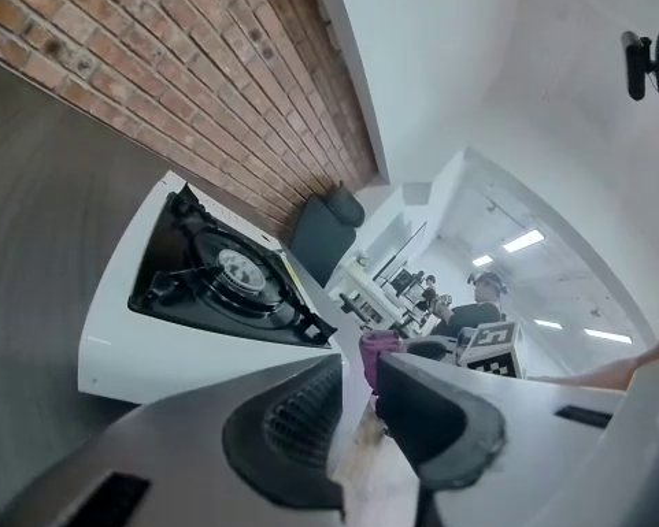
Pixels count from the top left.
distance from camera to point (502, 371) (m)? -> 0.171
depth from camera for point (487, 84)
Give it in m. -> 1.132
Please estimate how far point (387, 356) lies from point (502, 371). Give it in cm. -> 19.3
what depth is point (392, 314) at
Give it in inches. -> 55.9
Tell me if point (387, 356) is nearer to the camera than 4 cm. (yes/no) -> No.
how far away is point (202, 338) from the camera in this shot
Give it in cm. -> 13.4
